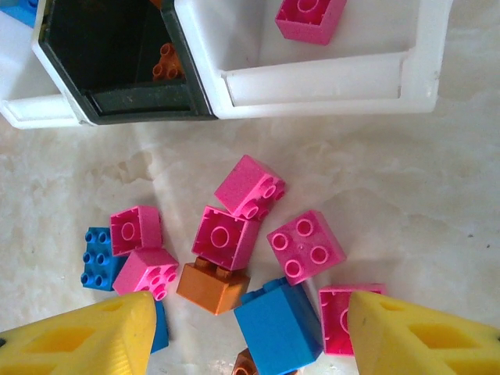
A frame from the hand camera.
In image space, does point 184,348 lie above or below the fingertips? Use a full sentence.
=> In the picture, point 184,348 is below the fingertips.
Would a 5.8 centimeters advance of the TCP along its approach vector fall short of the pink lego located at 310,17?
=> yes
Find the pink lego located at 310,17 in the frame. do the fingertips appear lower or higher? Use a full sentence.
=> In the frame, the fingertips appear lower than the pink lego located at 310,17.
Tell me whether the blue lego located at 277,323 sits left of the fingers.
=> no
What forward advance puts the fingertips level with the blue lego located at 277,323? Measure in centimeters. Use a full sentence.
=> In the pointing direction, the distance still to close between the jaws and the blue lego located at 277,323 is 4.2 centimeters.
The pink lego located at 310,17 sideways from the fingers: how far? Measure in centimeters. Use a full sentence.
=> For the fingers to line up with the pink lego located at 310,17, the hand should shift 3.6 centimeters to the right.
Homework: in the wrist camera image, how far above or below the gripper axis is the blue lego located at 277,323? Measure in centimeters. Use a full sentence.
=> The gripper's vertical error to the blue lego located at 277,323, expressed in its own frame, is 5.6 centimeters down.
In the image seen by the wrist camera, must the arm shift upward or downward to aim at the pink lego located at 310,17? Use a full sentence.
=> For the fingers to point right at the pink lego located at 310,17, the wrist-cam view says move up.
